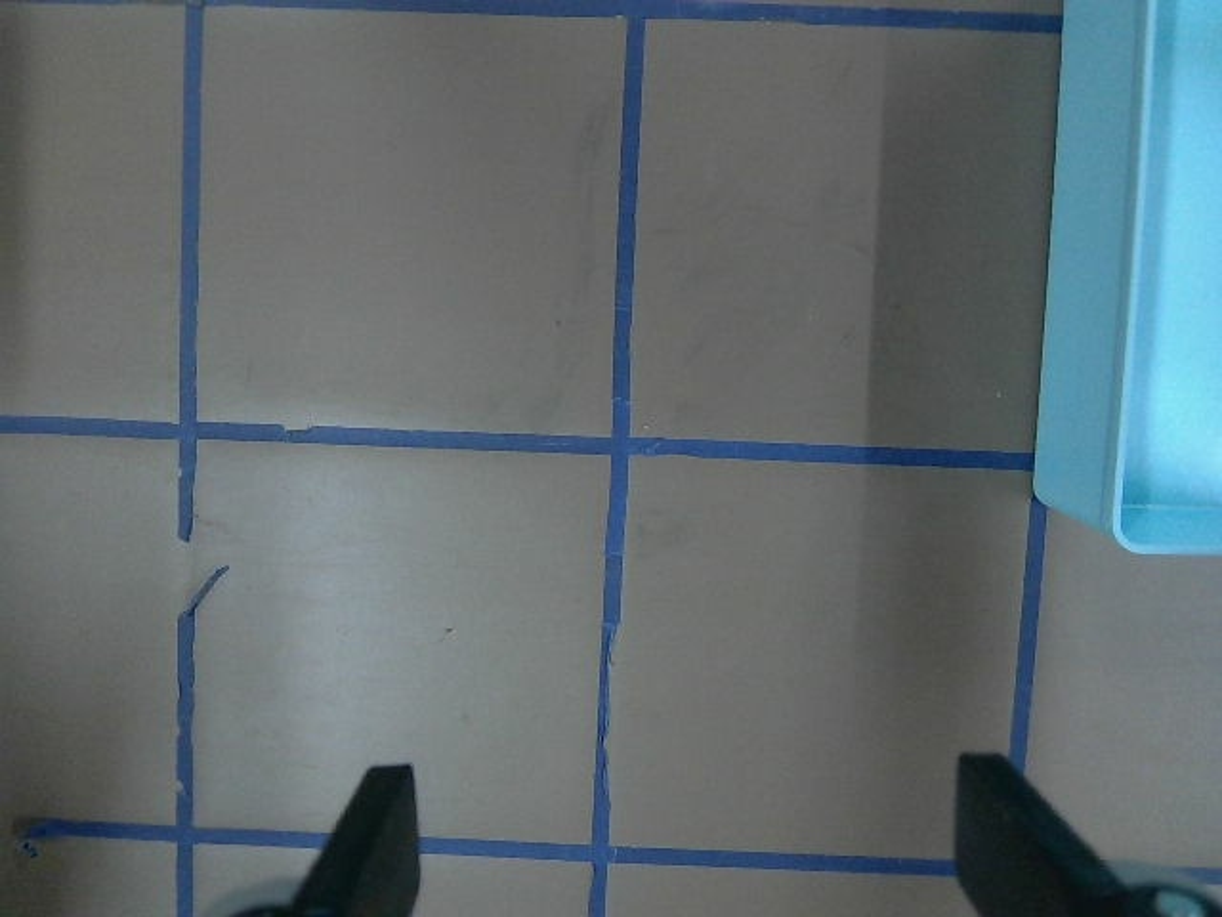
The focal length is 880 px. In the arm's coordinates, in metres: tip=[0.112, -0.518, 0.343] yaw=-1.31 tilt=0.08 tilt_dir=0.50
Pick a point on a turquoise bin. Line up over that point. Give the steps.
Turquoise bin: at (1148, 100)
Spot straight below the gripper: (650, 549)
Gap right in the picture ≈ 0.222 m
Gap up in the picture ≈ 0.211 m
Picture right, in the arm's axes = (cos(yaw), sin(yaw)) = (cos(-1.31), sin(-1.31)) = (0.258, -0.966)
Picture up, in the arm's axes = (-sin(yaw), cos(yaw)) = (0.966, 0.258)
Move = gap right × picture right + gap up × picture up = 0.222 × (0.258, -0.966) + 0.211 × (0.966, 0.258) = (0.261, -0.160) m
New position = tip + move = (0.112, -0.518) + (0.261, -0.160) = (0.373, -0.678) m
Length of the move = √(0.261² + (-0.160)²) = 0.306 m
Lined up before the move (within 0.02 m)? 0.306 ≥ 0.02, so no
